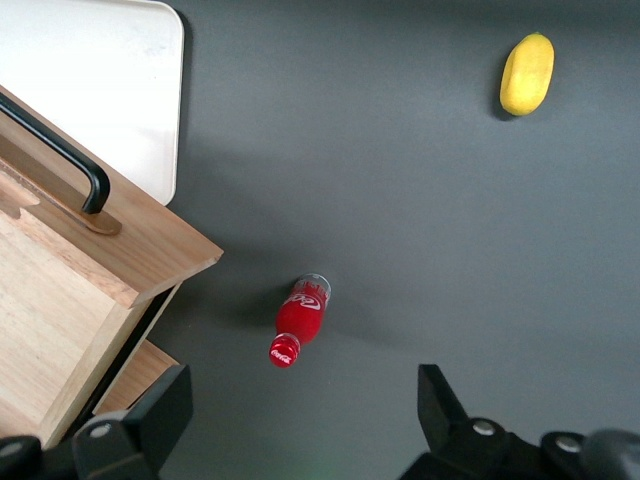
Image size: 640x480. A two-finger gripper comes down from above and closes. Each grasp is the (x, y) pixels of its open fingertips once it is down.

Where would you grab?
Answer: [[266, 331], [310, 349]]

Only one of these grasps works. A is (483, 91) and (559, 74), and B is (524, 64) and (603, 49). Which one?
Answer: A

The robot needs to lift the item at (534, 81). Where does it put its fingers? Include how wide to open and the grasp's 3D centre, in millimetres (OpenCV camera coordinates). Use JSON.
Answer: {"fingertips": [[486, 76], [557, 77]], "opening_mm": 82, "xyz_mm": [233, -193, 451]}

